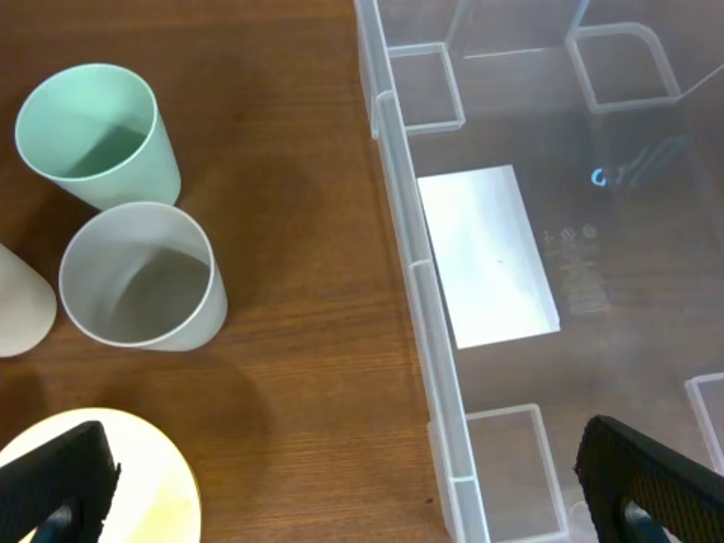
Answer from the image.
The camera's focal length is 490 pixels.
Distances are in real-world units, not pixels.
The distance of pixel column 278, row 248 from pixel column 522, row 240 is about 17.0 centimeters.
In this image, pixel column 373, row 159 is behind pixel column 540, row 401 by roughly 5.1 centimeters.
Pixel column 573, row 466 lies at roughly 30.1 centimeters from the camera.
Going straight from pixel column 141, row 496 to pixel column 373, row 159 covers 27.0 centimeters.
